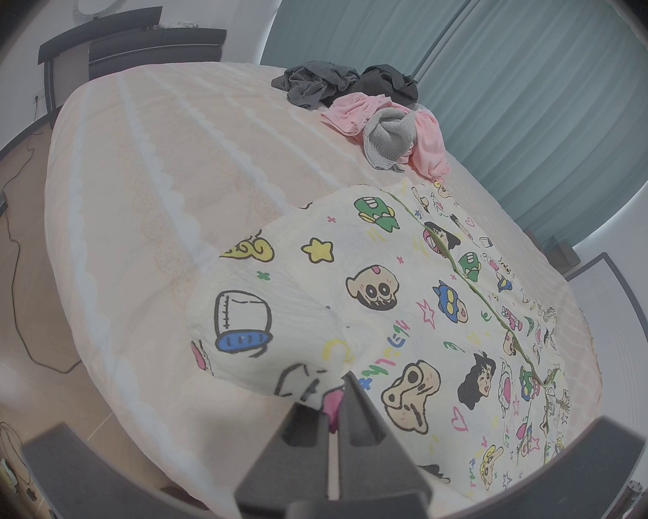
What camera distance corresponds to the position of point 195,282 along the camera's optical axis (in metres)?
0.101

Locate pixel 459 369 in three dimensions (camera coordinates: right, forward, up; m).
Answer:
(0.109, 0.122, -0.088)

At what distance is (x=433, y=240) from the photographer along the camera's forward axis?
21.3 centimetres

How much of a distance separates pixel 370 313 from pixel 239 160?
181 mm

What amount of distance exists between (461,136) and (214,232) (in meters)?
1.619

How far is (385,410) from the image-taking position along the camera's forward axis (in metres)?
0.081

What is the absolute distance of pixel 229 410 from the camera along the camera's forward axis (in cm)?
7.5

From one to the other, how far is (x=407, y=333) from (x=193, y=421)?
13.5 cm

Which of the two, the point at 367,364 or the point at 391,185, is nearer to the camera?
the point at 367,364

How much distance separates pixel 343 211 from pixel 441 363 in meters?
0.147

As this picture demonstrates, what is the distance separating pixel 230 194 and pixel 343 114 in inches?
11.22

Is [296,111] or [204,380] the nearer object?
[204,380]

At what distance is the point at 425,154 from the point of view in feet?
1.087

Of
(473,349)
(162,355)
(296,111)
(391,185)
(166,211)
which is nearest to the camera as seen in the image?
(162,355)

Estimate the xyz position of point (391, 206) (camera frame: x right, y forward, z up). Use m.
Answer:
(0.073, 0.202, 0.059)

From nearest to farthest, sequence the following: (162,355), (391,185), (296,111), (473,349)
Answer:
(162,355) < (473,349) < (391,185) < (296,111)

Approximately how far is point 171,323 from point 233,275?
46mm

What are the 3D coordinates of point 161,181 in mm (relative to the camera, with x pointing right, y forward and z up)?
(-133, 126, 65)

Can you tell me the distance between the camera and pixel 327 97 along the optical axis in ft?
1.293

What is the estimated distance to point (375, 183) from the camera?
25.1 centimetres

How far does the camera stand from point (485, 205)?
0.582 metres

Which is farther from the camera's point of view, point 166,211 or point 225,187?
point 225,187

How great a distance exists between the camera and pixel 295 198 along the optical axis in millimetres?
171
